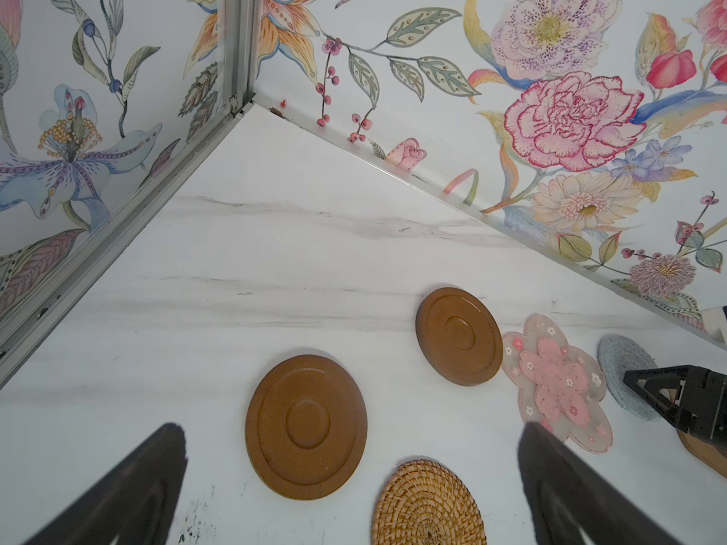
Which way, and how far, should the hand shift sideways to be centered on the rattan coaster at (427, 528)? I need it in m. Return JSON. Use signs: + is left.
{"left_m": -0.067}
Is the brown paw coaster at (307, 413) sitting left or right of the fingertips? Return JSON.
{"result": "left"}
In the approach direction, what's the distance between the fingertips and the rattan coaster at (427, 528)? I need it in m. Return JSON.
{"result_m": 0.103}
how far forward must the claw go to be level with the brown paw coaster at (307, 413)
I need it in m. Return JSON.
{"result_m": 0.157}
